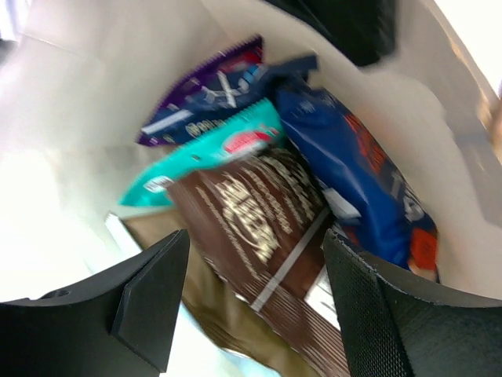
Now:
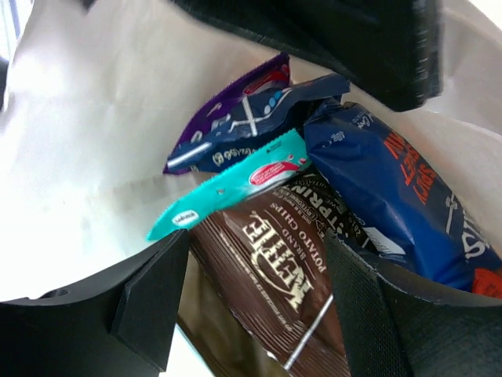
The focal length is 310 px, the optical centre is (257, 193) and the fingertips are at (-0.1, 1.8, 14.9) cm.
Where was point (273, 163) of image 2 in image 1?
[247, 131]
